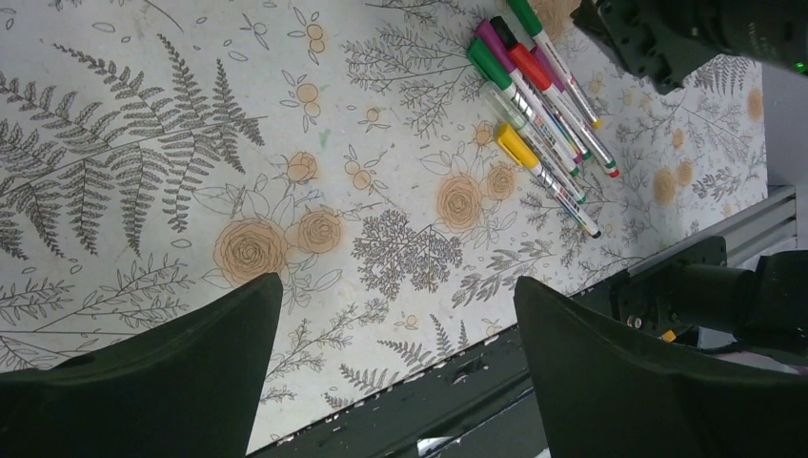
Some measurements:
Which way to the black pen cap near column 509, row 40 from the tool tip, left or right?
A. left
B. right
B

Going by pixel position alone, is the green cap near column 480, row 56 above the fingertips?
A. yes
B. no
A

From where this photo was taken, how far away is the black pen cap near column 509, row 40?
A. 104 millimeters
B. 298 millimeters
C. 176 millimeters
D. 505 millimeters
B

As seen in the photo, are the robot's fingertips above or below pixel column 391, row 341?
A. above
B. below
A

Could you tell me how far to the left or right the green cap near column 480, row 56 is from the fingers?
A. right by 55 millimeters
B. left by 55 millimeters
A

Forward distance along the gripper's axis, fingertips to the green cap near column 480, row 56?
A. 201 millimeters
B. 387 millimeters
A

